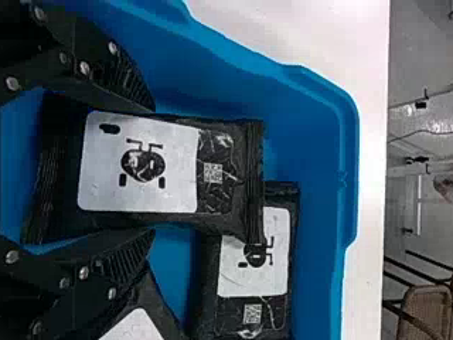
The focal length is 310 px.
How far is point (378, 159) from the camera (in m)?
0.420
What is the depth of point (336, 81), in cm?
37.0
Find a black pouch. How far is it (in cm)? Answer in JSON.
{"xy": [242, 308], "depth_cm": 22.2}
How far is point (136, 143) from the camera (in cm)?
18.1
